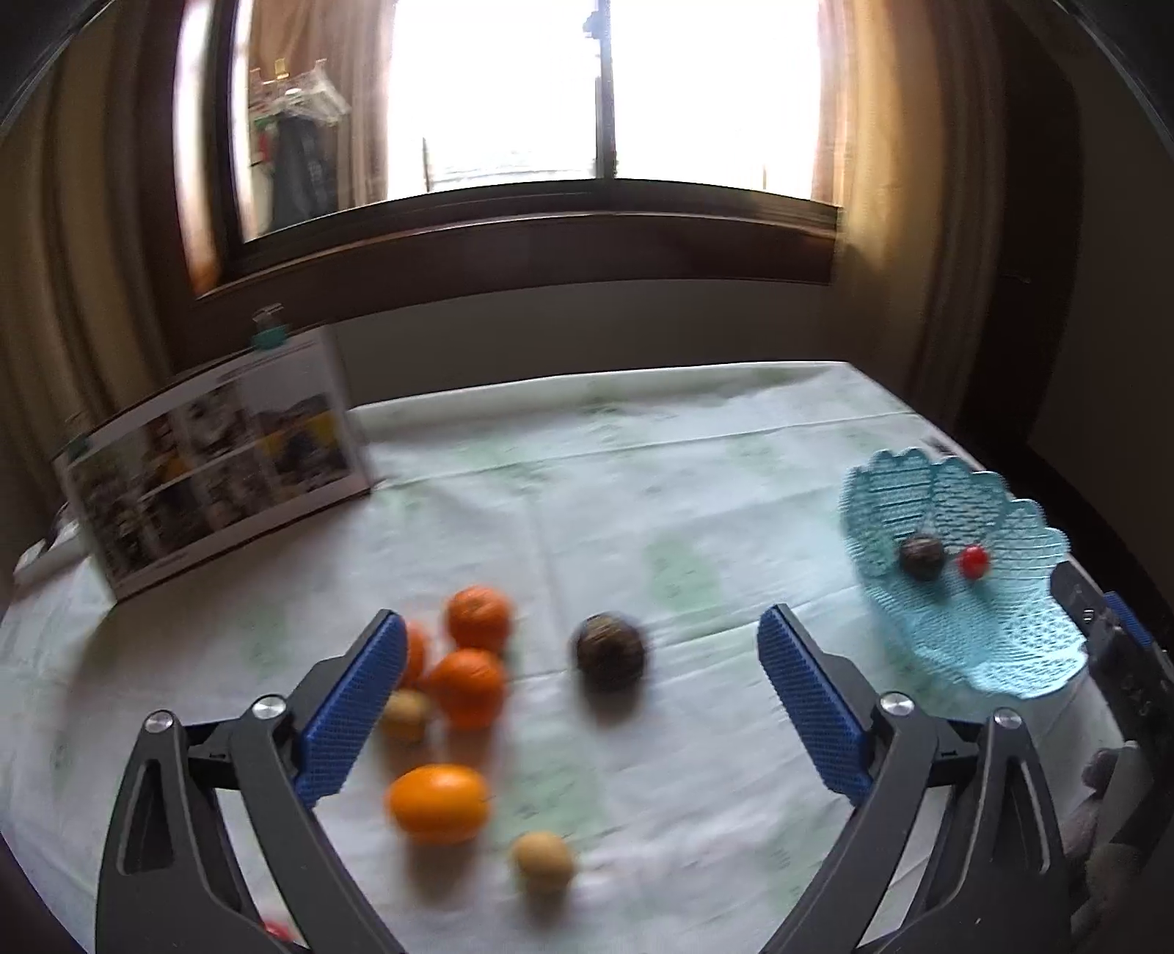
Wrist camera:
### Starting at the middle of the photo, does the path to the small tan fruit located at (405, 713) head towards or away from the right border?
Away from

### With the origin at the dark mottled fruit located at (609, 647) and x increasing to the right in the image, is the small tan fruit located at (405, 713)'s x coordinate negative or positive?
Negative

